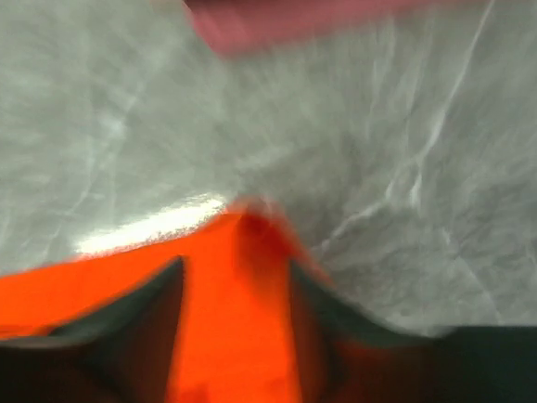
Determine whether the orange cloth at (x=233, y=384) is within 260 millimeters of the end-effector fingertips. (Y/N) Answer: Y.
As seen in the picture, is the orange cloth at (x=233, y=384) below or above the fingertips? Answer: Below.
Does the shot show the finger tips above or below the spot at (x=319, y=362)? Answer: Above.
